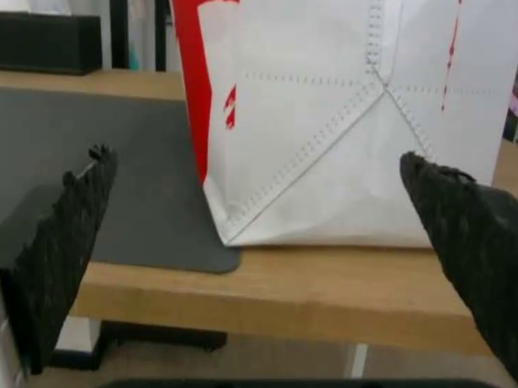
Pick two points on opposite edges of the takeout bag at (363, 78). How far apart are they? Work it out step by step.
Physical span ≈ 24.7 cm
Edge pixels: (184, 78), (514, 78)
Apparent span = 514 - 184 = 330 px
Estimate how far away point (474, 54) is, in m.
0.23
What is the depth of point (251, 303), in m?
0.22
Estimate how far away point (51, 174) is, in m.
0.34
